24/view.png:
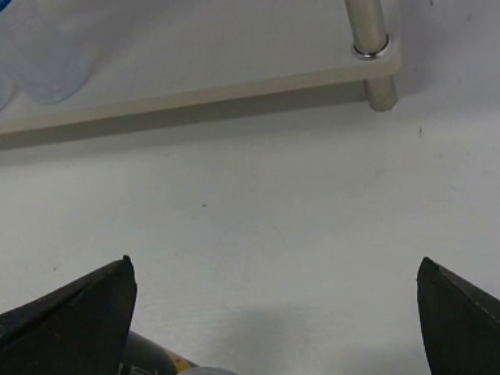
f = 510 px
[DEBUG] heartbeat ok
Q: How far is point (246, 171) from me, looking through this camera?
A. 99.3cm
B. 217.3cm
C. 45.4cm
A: C. 45.4cm
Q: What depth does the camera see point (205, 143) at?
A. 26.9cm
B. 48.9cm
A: B. 48.9cm
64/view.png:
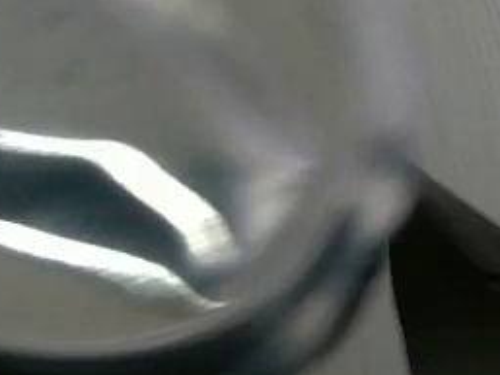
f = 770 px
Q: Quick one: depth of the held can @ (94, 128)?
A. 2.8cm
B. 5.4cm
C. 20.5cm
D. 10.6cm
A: D. 10.6cm
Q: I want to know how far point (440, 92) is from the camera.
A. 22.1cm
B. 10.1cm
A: A. 22.1cm
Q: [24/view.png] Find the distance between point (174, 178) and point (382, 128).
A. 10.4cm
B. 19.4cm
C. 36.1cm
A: B. 19.4cm
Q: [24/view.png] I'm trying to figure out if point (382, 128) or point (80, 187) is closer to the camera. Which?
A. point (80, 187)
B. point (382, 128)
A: B. point (382, 128)
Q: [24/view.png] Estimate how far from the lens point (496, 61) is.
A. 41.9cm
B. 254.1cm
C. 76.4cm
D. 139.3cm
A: A. 41.9cm
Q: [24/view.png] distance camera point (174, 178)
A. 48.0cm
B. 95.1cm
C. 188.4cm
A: A. 48.0cm
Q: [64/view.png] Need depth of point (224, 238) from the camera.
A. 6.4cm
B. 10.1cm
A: B. 10.1cm
